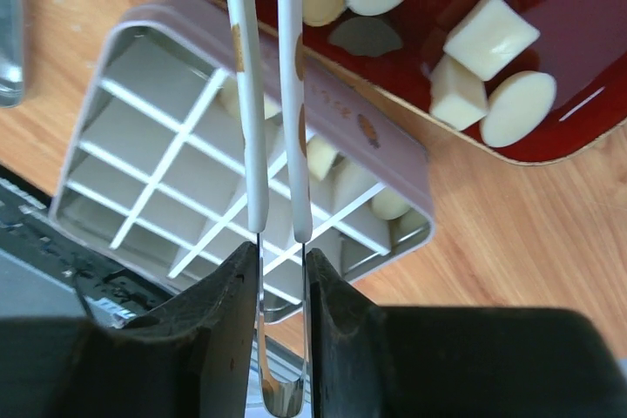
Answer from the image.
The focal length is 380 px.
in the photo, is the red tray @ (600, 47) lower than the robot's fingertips No.
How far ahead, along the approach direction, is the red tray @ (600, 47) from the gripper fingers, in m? About 0.086 metres, forward only.
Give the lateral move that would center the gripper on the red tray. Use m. Probably 0.147 metres to the right.
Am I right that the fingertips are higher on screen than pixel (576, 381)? Yes.
